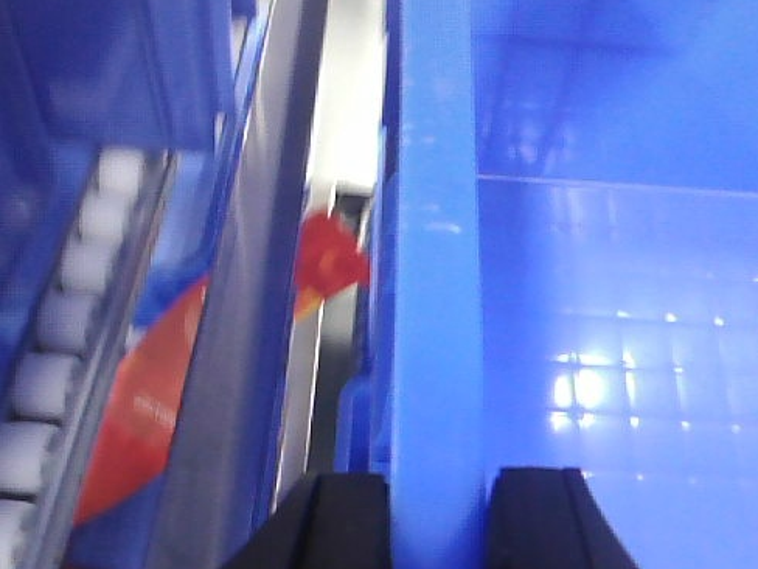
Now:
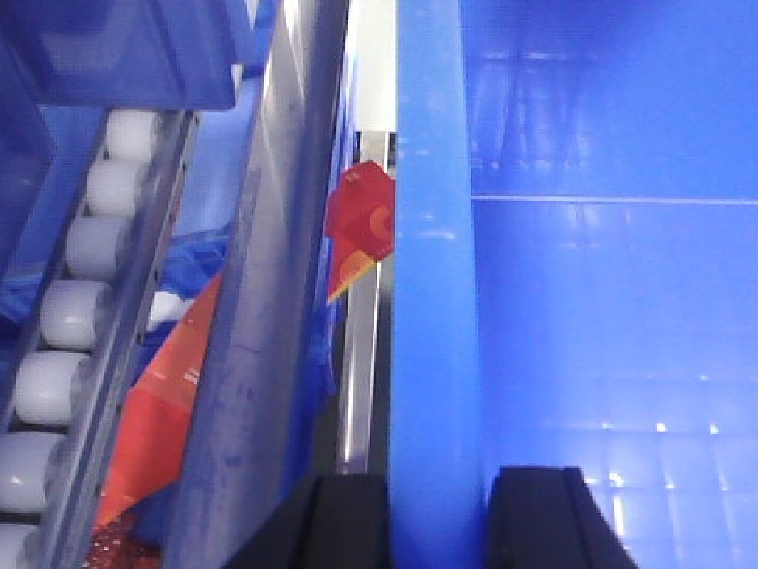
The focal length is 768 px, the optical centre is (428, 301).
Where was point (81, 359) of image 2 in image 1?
[72, 365]
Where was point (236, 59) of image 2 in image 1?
[219, 108]
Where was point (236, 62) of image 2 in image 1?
[219, 111]
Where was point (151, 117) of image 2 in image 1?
[139, 155]
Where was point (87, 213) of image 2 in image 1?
[79, 236]
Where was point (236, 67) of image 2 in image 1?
[219, 116]
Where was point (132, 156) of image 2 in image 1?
[122, 187]
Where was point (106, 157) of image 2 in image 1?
[97, 187]
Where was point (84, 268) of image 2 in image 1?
[76, 284]
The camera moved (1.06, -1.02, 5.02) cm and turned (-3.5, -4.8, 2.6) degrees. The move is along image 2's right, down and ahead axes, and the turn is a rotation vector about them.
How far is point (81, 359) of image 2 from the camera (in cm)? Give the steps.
Match in image 1: (72, 365)
Lens distortion: small
With the camera's turn undone = (72, 365) rotated by (3.5, 4.8, -2.6) degrees = (151, 331)
Parallax in x = 151 - 81 = 70 px
Pixels from centre = 151 - 428 = -277 px
Depth = (focal length * move right - pixels from centre * move ahead) / parallax = (768 * 1.06 - (-277) * 5.02) / 70 = (814.08 - (-1390.54)) / 70 = 2204.62 / 70 = 31.5 cm
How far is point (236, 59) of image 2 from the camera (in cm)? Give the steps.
Match in image 1: (219, 108)
Lens distortion: small
With the camera's turn undone = (219, 108) rotated by (3.5, 4.8, -2.6) degrees = (274, 70)
Parallax in x = 274 - 236 = 38 px
Pixels from centre = 274 - 428 = -154 px
Depth = (focal length * move right - pixels from centre * move ahead) / parallax = (768 * 1.06 - (-154) * 5.02) / 38 = (814.08 - (-773.08)) / 38 = 1587.16 / 38 = 41.8 cm
